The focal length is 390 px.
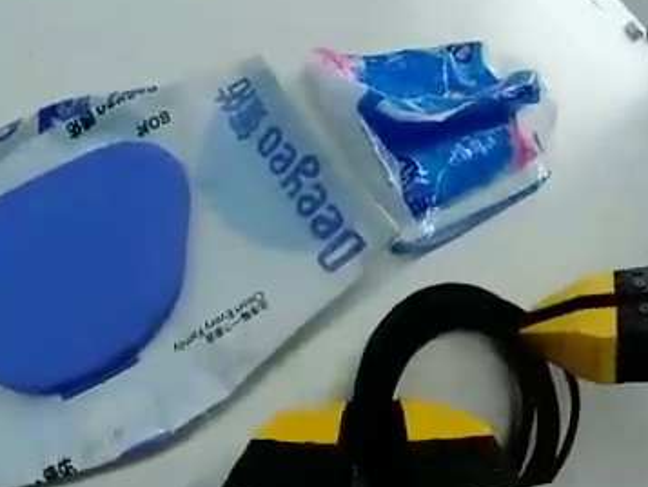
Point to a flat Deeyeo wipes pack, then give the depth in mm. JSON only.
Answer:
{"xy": [73, 277], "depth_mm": 103}

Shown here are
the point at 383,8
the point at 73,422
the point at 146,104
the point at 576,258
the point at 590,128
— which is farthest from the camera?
the point at 590,128

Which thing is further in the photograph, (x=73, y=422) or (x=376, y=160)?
(x=376, y=160)

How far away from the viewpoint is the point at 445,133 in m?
0.165

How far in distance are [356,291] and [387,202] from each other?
3.6 cm

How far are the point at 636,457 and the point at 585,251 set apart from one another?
145mm

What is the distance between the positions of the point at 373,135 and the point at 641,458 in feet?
0.849

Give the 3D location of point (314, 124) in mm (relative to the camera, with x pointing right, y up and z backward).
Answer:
(-4, 41, -129)

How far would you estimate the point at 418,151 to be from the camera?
0.164 metres

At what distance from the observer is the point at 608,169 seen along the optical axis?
253mm

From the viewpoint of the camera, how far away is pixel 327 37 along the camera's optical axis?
0.646 feet

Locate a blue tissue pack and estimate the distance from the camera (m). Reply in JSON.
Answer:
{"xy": [440, 139], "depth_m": 0.166}

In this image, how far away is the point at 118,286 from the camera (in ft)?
0.351

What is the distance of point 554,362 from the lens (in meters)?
0.134

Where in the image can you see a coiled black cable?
(456,346)

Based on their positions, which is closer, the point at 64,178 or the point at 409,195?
the point at 64,178

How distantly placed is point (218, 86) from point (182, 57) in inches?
1.55

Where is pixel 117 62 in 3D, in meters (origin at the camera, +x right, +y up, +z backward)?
(-0.102, 0.084, -0.149)

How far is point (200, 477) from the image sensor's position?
102mm

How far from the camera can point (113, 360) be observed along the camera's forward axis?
99 mm
